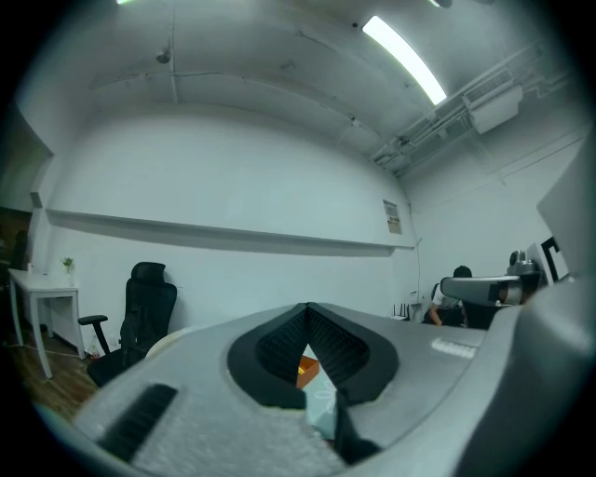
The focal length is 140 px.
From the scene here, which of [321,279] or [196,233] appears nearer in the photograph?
[196,233]

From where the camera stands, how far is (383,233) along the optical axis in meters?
1.869

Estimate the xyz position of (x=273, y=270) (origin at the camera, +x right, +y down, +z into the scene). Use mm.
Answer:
(-251, 312, 1275)

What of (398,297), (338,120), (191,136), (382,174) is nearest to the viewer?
(191,136)

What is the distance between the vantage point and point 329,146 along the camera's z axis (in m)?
1.840

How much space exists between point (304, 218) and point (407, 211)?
2.424m

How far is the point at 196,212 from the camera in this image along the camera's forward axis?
96.4 cm

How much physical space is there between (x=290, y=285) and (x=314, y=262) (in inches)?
14.14

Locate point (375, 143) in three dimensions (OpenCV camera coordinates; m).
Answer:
(1.255, -1.572, 1.919)

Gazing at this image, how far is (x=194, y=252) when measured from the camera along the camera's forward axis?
40.22 inches

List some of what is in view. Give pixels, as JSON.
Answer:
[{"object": "orange box", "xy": [307, 374]}]

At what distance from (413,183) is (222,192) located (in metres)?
3.416

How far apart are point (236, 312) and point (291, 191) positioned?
123.2cm

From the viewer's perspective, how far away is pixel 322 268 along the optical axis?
149.9cm

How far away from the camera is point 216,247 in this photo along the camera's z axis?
1.113 meters

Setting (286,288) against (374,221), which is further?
(374,221)

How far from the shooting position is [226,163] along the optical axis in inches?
45.40

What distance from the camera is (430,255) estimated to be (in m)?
2.000
